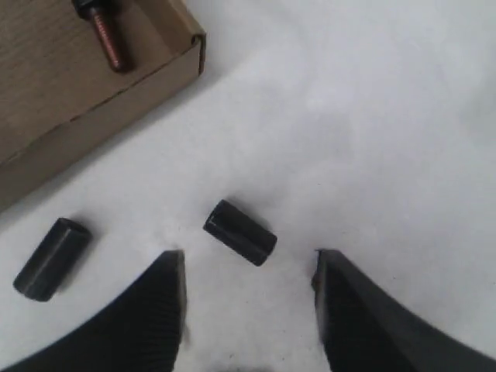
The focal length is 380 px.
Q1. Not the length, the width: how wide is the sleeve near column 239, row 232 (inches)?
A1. 0.7 in

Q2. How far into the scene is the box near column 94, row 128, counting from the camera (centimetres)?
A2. 15.6 cm

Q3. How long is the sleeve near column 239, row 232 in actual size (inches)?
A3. 1.3 in

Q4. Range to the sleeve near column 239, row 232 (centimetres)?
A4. 18.1 cm

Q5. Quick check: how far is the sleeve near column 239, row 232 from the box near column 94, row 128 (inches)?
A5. 3.1 in

